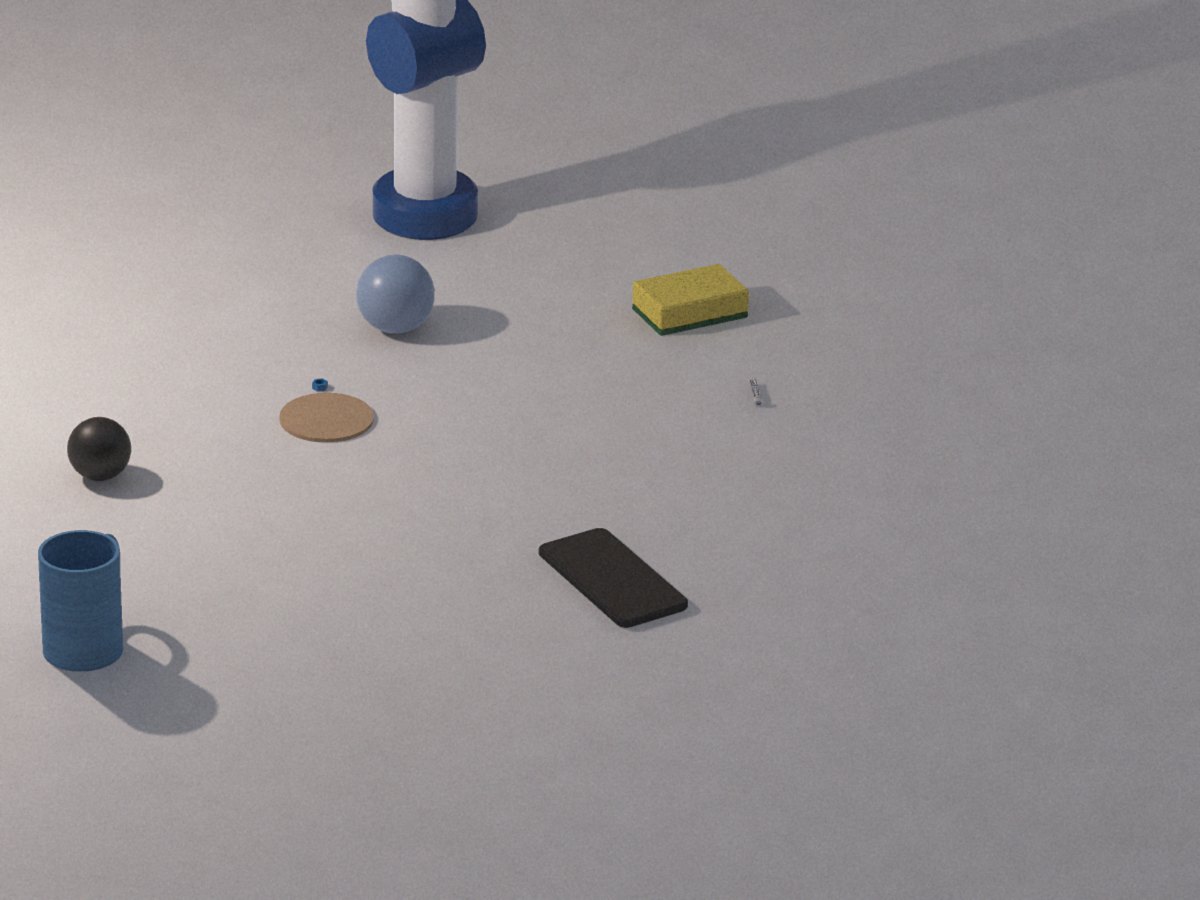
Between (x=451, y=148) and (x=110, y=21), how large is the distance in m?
0.614

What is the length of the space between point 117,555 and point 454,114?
0.841m

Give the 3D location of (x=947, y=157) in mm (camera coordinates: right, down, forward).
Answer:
(358, -301, 4359)

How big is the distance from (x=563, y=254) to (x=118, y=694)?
2.875ft

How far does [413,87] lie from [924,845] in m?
1.116

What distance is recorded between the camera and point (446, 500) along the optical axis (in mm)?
3733

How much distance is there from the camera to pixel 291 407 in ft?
12.671

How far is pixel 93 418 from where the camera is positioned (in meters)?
3.730

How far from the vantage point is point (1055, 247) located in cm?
418.8

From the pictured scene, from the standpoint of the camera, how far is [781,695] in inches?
136.76

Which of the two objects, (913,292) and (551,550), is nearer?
(551,550)

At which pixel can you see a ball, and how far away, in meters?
(395, 294), 3.951 meters

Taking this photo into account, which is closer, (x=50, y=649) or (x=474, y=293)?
(x=50, y=649)

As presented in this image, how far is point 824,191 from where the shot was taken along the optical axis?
14.055ft

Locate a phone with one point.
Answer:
(613, 577)

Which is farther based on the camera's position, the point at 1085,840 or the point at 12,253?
the point at 12,253

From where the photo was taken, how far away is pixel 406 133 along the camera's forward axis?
4136mm

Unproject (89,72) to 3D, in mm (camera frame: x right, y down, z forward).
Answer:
(-541, -400, 4486)

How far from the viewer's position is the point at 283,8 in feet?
15.231
